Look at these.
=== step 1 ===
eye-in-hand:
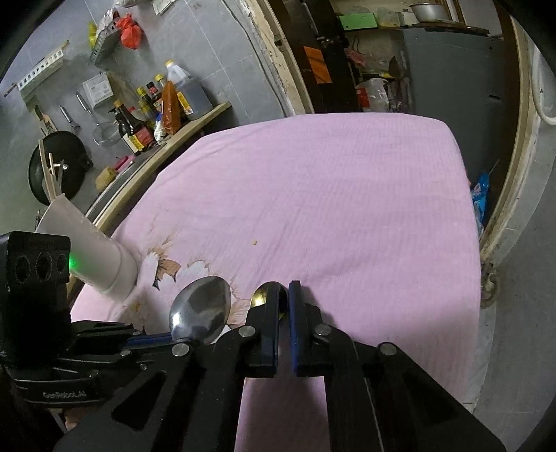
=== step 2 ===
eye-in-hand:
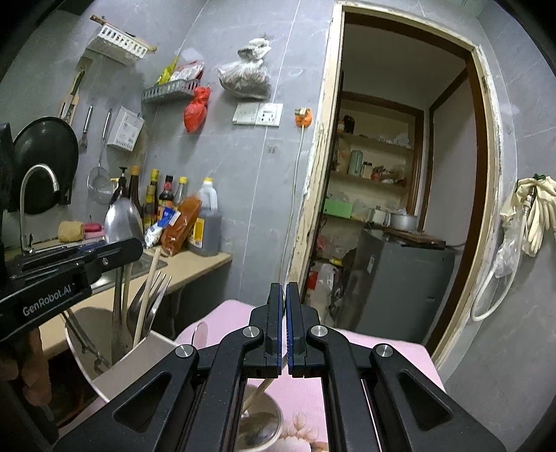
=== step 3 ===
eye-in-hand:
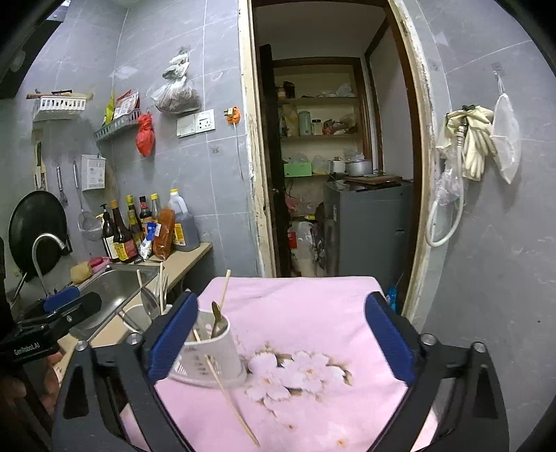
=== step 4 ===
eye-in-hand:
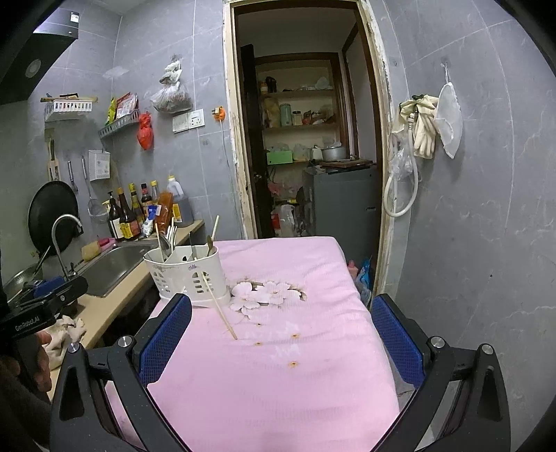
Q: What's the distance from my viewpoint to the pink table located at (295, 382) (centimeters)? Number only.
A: 26.3
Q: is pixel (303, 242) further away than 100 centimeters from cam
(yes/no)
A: no
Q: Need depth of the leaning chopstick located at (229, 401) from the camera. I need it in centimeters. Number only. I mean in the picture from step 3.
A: 24.9
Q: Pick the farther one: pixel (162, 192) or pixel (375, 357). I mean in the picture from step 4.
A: pixel (162, 192)
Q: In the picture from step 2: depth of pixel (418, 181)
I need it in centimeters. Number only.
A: 157.1
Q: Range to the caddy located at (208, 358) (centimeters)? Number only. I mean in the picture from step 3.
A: 24.5
